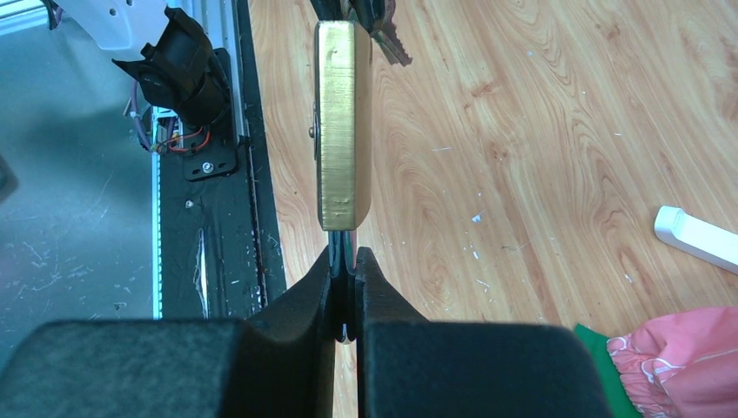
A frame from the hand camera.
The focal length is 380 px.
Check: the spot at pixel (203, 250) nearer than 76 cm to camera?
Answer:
Yes.
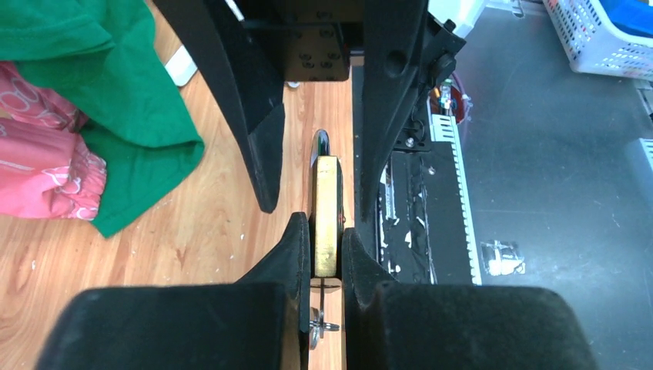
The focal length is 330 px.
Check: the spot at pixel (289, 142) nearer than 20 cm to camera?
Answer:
No.
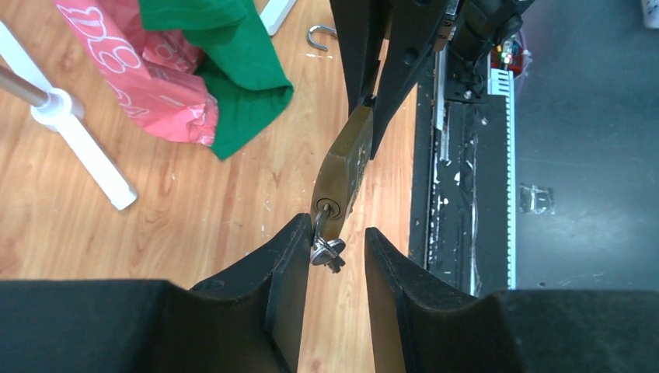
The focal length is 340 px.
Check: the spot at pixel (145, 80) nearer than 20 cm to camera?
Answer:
No.
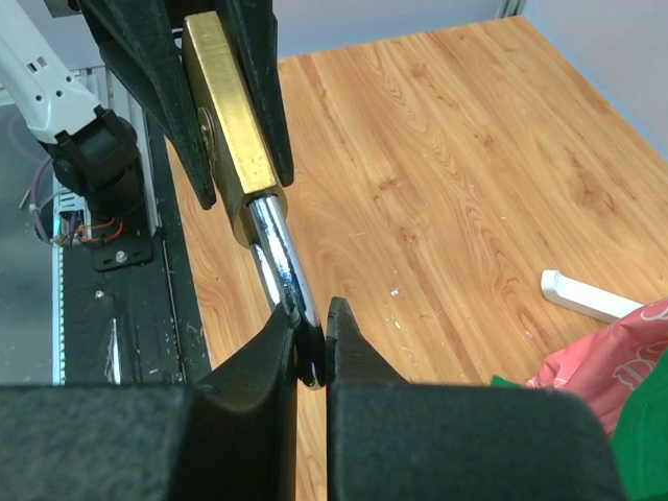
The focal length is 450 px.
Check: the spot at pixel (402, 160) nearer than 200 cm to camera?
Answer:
Yes.
